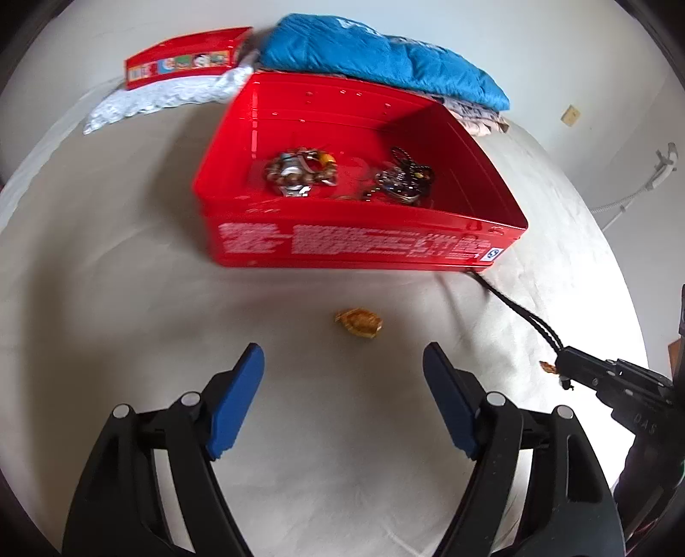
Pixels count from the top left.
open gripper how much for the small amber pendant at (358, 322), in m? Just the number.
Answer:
0.019
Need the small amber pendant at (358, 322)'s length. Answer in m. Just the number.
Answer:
0.030
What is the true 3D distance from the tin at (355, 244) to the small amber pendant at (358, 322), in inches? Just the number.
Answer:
2.0
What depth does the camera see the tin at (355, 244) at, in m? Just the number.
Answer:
0.170
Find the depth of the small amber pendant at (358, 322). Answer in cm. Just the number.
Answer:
17.0
